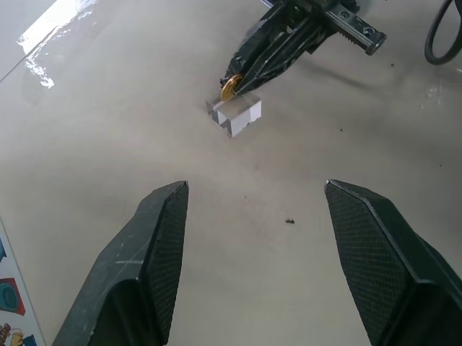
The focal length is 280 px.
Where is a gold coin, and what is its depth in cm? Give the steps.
Position in the image: (227, 94)
Endpoints: (224, 101), (235, 75)
Apparent span = √((235 − 224)² + (101 − 75)²) = 28 px
Actual span ≈ 2.1 cm
Distance from the camera = focal length × actual span ÷ apparent span = 280 × 2.1 ÷ 28 = 21.0 cm
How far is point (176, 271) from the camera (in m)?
0.077
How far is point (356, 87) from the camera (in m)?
0.233
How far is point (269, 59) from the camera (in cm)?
19.6
